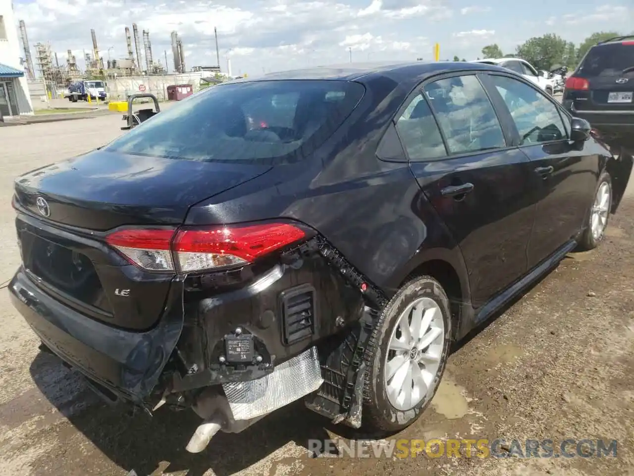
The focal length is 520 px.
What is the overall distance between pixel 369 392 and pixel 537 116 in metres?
2.49

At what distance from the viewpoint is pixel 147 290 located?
194 cm

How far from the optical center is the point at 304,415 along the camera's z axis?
274 cm

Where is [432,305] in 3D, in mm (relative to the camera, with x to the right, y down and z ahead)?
(580, 339, 2621)

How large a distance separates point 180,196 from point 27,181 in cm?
102

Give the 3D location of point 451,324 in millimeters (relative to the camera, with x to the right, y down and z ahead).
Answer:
(746, 478, 2887)

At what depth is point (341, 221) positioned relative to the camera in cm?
212

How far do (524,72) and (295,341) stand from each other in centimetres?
1615

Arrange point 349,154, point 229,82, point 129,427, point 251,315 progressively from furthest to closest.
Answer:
point 229,82, point 129,427, point 349,154, point 251,315

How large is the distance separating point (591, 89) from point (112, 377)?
956cm

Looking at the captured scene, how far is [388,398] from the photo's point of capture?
2.43m

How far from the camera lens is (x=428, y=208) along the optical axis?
8.19 feet

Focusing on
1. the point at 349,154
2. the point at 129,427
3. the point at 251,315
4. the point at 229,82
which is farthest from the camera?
the point at 229,82

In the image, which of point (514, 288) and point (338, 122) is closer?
point (338, 122)

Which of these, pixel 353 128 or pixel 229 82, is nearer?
pixel 353 128

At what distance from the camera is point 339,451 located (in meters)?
2.48

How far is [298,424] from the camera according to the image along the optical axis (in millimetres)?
2676

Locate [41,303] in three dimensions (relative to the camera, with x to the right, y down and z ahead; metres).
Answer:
(-1.30, 0.31, 2.46)

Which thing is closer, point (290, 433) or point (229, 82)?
point (290, 433)

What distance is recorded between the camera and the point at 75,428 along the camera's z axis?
2.72m

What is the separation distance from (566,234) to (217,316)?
10.6ft

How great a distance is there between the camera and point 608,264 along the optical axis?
15.4 feet

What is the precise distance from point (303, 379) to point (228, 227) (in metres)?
0.71
